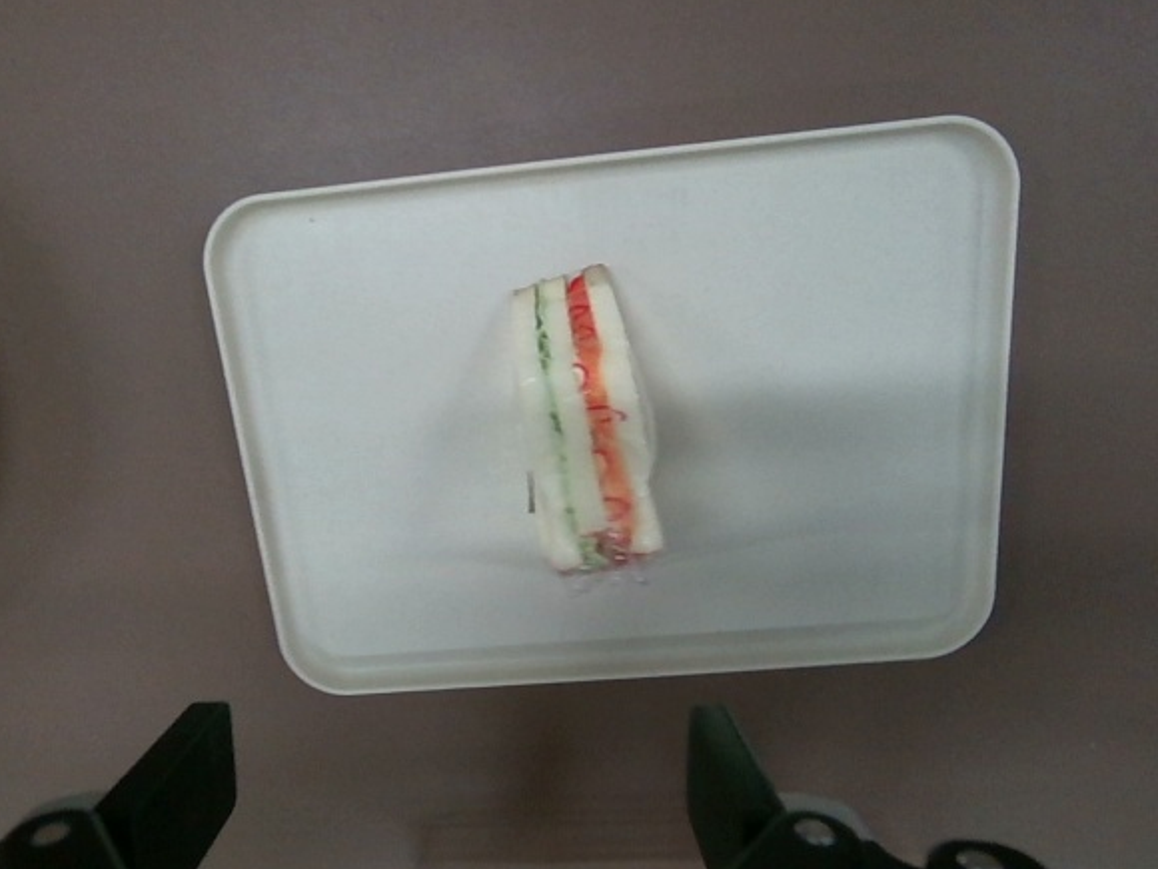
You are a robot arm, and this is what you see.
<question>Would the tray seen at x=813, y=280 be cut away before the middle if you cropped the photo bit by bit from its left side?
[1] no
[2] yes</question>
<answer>1</answer>
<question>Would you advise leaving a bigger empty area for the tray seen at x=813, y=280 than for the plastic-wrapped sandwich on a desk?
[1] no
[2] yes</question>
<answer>2</answer>
